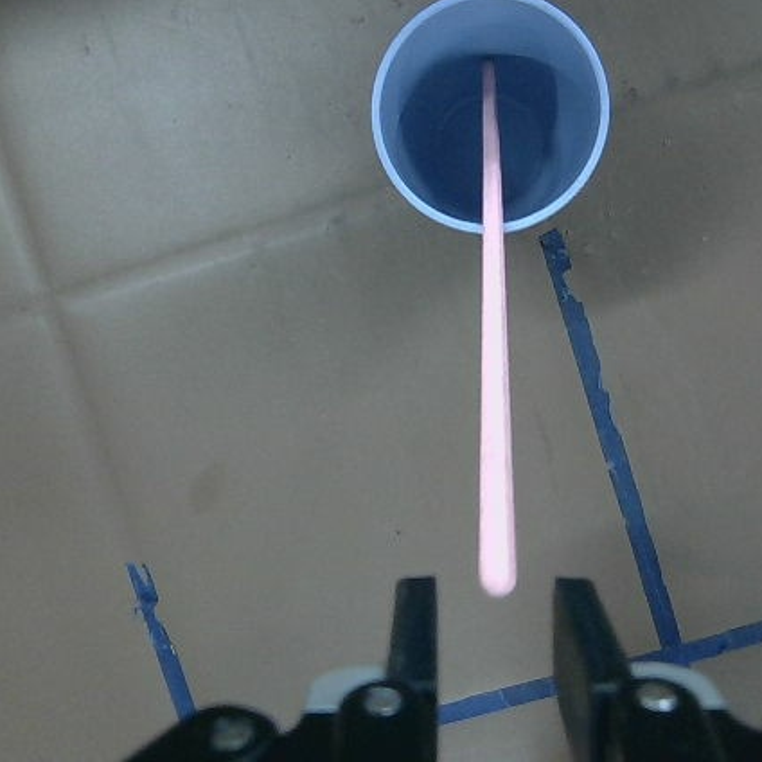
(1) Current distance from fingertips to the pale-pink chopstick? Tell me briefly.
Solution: The pale-pink chopstick lies roughly 3 centimetres from the fingertips.
